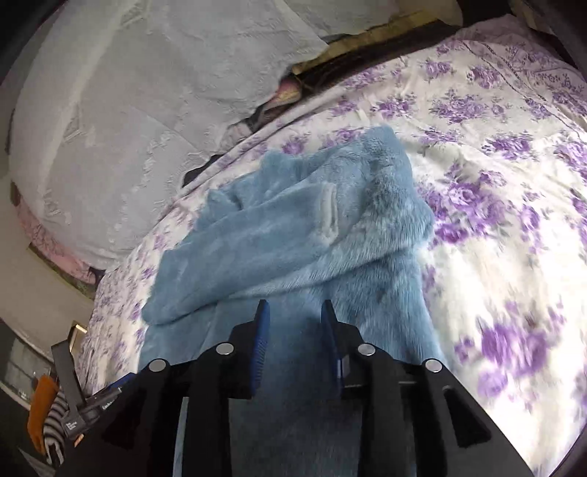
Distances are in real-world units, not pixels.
Distance (point 306,352, point 352,128): 10 inches
point 154,247 depth value: 19 inches
nearer of point 352,128 and point 150,406: Point 150,406
z offset point 297,184 from point 306,352: 4 inches
point 309,230 or point 410,357 farther away: Point 309,230
distance from point 154,247 to point 309,230: 19 inches
Euclidean distance point 410,357 to point 297,184: 7 inches
